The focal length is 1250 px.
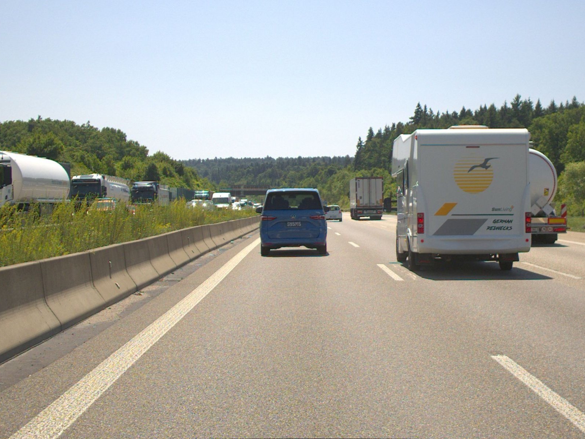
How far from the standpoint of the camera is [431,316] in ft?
53.0

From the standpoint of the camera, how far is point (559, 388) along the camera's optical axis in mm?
10066

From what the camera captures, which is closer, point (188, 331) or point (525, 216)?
point (188, 331)

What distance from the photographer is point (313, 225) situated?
33390 millimetres

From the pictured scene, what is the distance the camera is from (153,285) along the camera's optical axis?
2247 cm

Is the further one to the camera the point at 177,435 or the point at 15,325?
the point at 15,325

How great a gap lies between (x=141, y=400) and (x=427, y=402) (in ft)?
7.09

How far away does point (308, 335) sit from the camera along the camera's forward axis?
13998mm

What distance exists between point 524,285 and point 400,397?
12.6 meters

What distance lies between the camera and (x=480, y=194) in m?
23.8

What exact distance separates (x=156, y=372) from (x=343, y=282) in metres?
12.0

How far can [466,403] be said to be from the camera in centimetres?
932

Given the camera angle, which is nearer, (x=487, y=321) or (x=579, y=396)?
(x=579, y=396)

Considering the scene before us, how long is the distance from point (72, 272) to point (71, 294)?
50 cm

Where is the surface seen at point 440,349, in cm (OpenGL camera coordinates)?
(149, -130, -1261)

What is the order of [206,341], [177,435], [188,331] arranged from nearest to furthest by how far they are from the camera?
1. [177,435]
2. [206,341]
3. [188,331]

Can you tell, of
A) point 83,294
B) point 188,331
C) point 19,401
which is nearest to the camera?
point 19,401

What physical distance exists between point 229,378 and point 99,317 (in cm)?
625

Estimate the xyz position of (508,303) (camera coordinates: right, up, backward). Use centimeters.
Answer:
(313, -121, -1816)

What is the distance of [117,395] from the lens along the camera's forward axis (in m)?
9.74

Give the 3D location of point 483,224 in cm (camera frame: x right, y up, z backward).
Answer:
(362, -9, -2375)

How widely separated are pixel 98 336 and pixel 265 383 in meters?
4.44

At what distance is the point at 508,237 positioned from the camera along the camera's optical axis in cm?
2367
